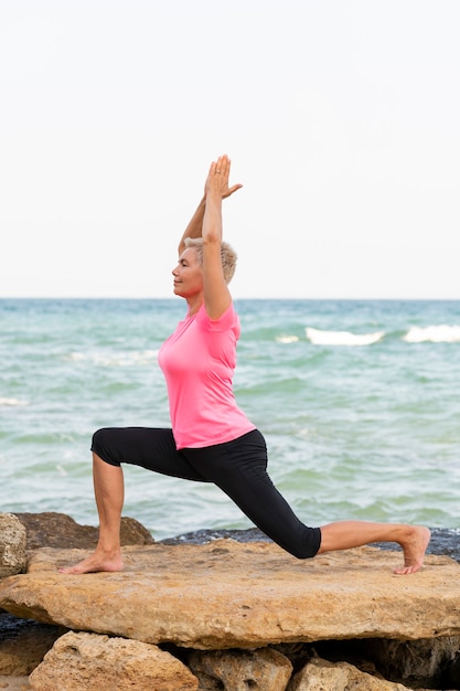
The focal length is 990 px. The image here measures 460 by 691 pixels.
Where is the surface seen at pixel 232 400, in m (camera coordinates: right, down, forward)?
(0.01, 0.27, 5.00)

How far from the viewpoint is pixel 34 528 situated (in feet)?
22.2

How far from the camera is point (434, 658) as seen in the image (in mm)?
5211

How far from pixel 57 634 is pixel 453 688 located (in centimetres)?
211

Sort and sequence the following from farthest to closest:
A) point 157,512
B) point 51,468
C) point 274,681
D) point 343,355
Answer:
1. point 343,355
2. point 51,468
3. point 157,512
4. point 274,681

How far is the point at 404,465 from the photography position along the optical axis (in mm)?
12898

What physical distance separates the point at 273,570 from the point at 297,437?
9.83 meters

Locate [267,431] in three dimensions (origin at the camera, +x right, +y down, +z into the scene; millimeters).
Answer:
(597, 1362, 15805)

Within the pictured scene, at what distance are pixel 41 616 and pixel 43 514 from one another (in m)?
2.25

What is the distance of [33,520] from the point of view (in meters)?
6.88

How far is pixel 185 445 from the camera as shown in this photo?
497 cm

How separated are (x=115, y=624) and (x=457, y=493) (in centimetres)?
744

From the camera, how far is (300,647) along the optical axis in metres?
4.95

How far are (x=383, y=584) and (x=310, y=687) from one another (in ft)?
2.08

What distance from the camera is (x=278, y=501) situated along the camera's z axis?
491cm

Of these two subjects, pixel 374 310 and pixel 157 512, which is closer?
pixel 157 512

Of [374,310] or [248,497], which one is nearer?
[248,497]

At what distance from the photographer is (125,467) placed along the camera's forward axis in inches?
489

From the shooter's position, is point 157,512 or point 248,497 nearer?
point 248,497

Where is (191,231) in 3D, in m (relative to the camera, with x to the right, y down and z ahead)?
(-0.21, -0.63, 5.50)

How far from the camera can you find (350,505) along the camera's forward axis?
1100 centimetres

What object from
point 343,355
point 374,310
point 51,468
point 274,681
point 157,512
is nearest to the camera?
point 274,681

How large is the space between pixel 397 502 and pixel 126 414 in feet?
26.8
